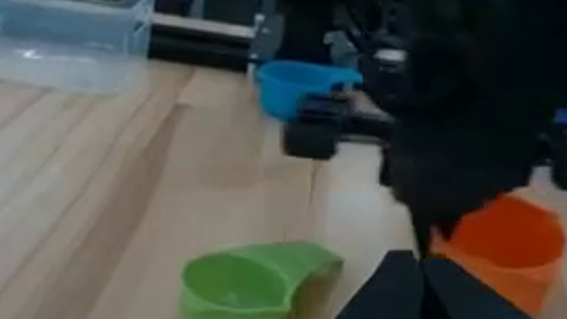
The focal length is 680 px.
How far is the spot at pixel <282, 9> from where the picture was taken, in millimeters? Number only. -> 748
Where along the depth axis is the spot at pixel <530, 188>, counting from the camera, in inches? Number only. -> 23.1
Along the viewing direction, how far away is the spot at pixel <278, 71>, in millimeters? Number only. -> 688
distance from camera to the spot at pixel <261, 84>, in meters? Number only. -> 0.659
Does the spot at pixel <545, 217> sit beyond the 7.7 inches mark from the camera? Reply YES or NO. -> YES
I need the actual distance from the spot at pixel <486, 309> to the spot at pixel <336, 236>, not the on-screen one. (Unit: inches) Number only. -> 15.9
